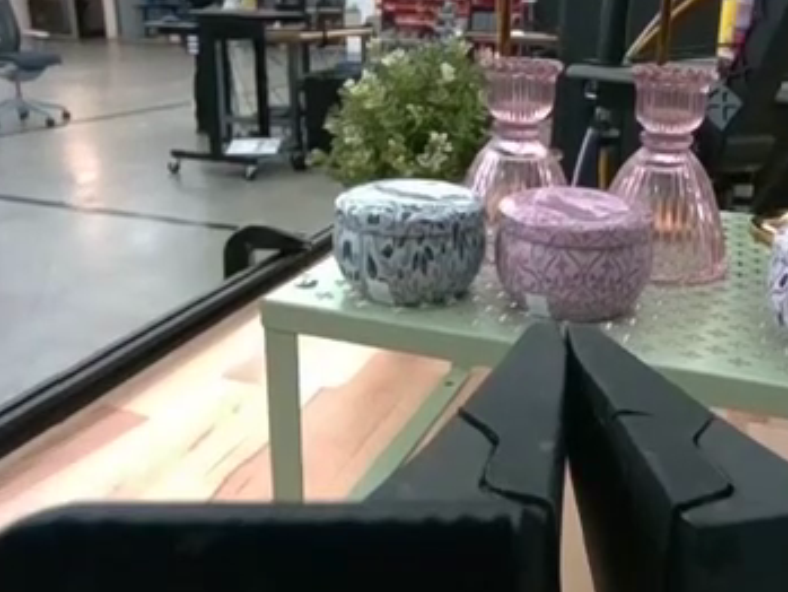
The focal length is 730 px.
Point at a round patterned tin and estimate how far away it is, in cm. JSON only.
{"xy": [409, 229], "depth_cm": 30.7}
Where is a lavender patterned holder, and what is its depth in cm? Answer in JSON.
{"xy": [574, 238], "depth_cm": 29.7}
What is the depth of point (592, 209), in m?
0.310
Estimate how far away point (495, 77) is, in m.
0.368
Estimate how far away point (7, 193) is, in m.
3.314
